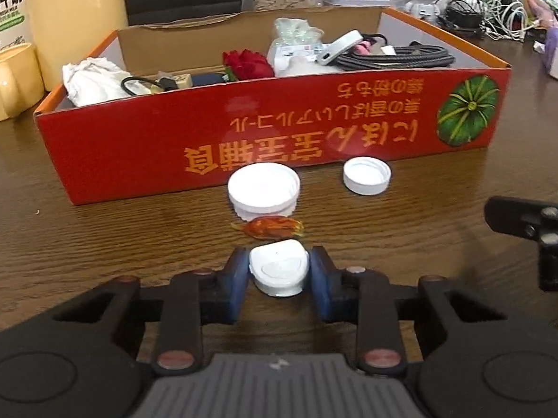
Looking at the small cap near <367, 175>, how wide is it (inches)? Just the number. 1.3
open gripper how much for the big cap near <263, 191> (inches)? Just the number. 1.6
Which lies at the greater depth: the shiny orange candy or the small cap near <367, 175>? small cap
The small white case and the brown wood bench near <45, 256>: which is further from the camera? brown wood bench
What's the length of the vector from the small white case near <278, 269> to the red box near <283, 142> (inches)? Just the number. 3.7
